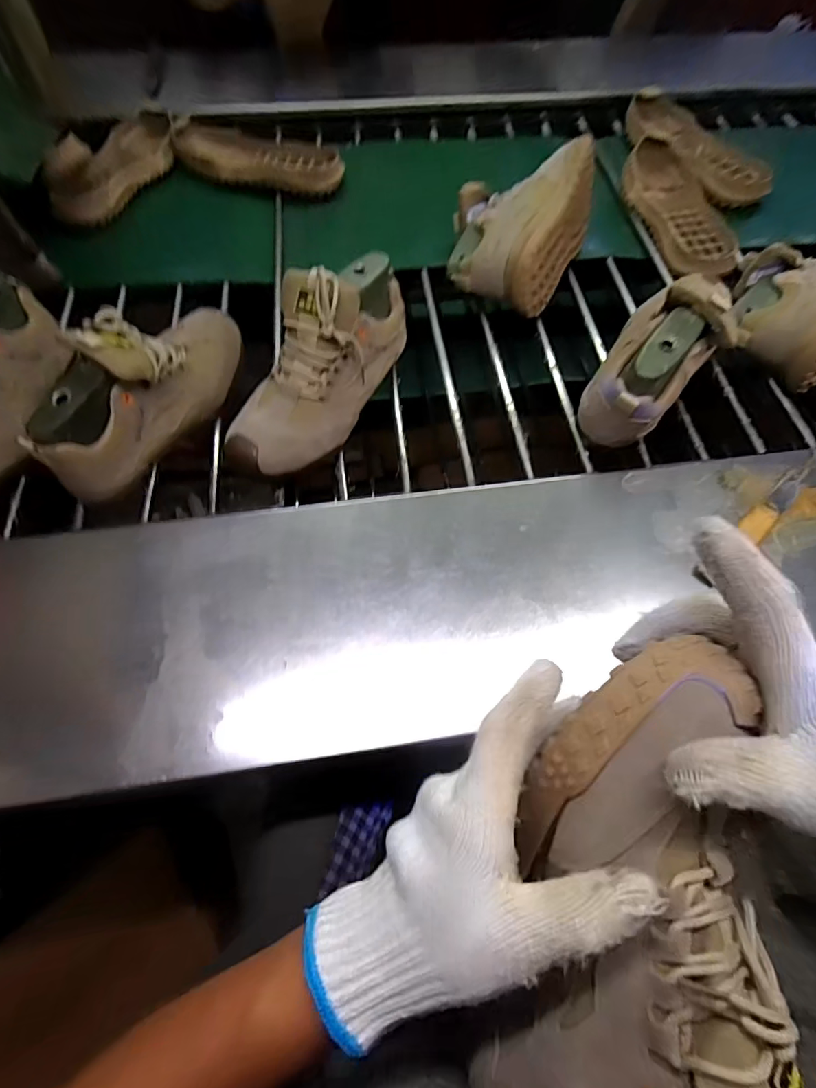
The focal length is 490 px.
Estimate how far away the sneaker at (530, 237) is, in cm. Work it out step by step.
Edge pixels: (590, 136), (458, 287)
Actual size parallel to the image plane ≈ 27.7 cm
Size in pixels = √((590 − 458)² + (287 − 136)²) = 201 px
Distance = focal length × actual size ÷ size in pixels = 490 × 27.7 ÷ 201 = 67.5 cm
